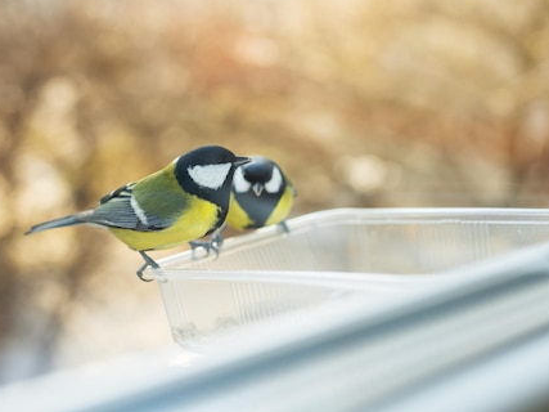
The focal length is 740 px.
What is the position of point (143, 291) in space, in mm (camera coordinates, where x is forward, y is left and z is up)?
(1791, 318, -208)

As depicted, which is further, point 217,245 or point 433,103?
point 433,103

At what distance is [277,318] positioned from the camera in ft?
1.73

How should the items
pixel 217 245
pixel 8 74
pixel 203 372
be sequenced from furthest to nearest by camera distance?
pixel 8 74 → pixel 217 245 → pixel 203 372

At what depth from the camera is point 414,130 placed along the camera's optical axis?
7.15 feet

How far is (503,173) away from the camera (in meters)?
2.12

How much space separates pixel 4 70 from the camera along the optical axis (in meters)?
1.88

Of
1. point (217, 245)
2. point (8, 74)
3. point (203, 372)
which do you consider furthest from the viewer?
point (8, 74)

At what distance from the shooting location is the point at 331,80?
2109 millimetres

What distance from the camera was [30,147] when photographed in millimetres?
1949

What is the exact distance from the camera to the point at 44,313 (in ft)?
6.51

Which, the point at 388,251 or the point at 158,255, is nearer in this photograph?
the point at 158,255

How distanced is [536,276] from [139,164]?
1.48 metres

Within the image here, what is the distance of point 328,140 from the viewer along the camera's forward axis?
205 centimetres

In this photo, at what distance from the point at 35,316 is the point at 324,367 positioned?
1.74 meters

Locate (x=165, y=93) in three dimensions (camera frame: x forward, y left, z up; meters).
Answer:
(2.08, 0.31, 0.32)

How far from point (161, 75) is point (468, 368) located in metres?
1.80

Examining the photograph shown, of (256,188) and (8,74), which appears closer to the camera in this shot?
(256,188)

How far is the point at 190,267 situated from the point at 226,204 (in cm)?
6

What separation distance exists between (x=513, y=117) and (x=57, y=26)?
52.5 inches

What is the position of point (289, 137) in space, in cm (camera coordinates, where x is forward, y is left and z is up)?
(201, -4, 19)

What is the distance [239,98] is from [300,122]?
184 mm

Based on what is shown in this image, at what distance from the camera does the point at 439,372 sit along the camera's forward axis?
384 millimetres
